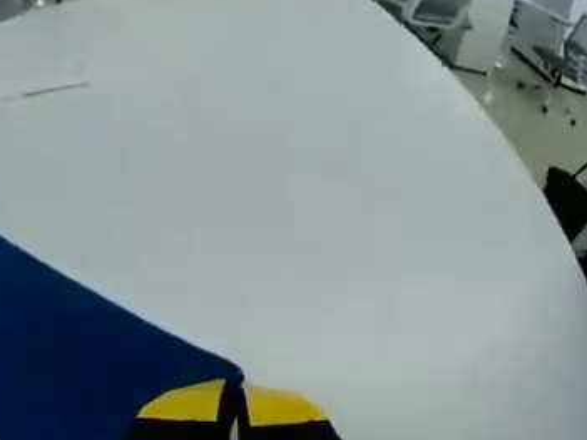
The distance from the camera to the spot at pixel <495, 107> is 1975 mm.
Ranking the spot at pixel <321, 126> and the spot at pixel <367, 89> by depth, the farther comes out as the spot at pixel <367, 89>.
The range from the camera to the spot at pixel <82, 59> is 401 mm.
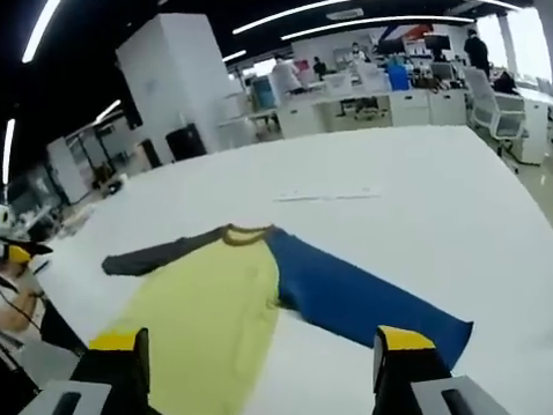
The distance from the camera to the spot at pixel <69, 207> is 4467 mm.
Ranking the spot at pixel <405, 325> and the spot at pixel <333, 199> by depth, the farther comes out as the spot at pixel <333, 199>.
The range from the camera to the spot at pixel <361, 231> is 469 mm.
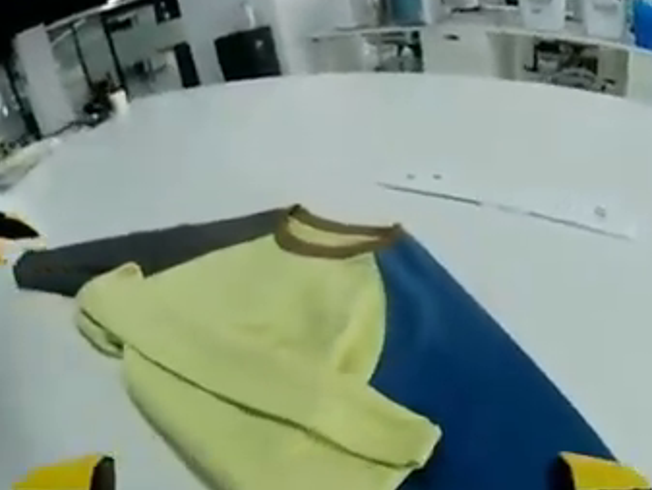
The distance from the camera to the spot at pixel <312, 10> is 2735 mm.
Ranking the spot at pixel <117, 24> and the spot at pixel <215, 150> by depth, the farther comes out as the spot at pixel <117, 24>.
The range from the camera to the spot at pixel <416, 31> is 2152 mm.
